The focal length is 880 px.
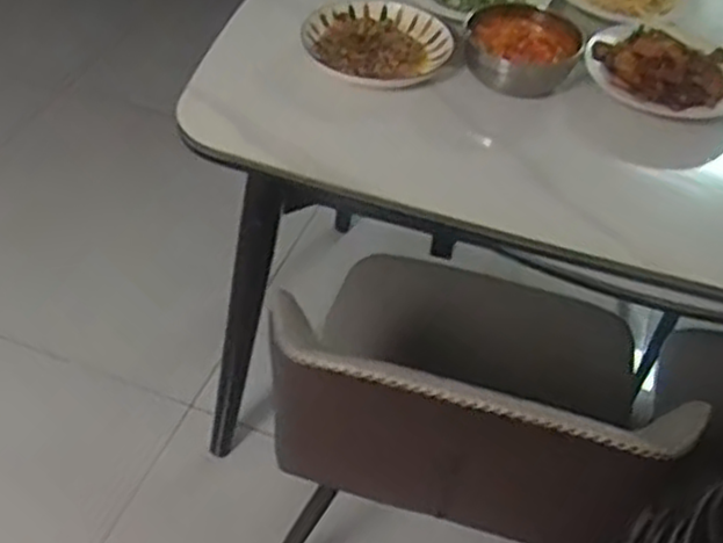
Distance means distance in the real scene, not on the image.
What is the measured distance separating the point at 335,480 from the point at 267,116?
1.477ft

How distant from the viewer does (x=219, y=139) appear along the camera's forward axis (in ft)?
3.477

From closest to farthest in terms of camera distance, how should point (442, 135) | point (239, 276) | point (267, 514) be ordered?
point (442, 135) → point (239, 276) → point (267, 514)

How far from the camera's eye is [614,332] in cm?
132.9

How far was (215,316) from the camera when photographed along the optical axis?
1879mm

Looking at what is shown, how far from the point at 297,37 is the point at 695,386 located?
80.2cm

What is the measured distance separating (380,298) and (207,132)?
1.438 feet

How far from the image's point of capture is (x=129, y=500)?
5.076 ft

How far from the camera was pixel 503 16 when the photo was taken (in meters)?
1.173

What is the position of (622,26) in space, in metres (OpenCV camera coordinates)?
(0.364, -0.342, 1.229)

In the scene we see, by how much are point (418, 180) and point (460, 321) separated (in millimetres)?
427

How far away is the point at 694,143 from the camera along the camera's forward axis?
112.2 cm

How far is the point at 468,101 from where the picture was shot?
3.805 feet

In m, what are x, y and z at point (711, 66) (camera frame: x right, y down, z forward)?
(0.466, -0.272, 1.169)

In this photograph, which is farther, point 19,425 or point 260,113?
point 19,425

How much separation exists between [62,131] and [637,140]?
1.529 metres

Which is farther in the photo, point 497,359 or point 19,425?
point 19,425

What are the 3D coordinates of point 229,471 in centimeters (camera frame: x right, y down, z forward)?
(-23.6, 35.7, 156.3)

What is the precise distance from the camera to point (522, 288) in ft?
4.367

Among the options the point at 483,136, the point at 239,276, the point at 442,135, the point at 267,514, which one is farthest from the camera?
the point at 267,514

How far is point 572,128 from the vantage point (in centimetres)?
108.2

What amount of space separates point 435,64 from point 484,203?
0.274m

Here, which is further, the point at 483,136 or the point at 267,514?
the point at 267,514
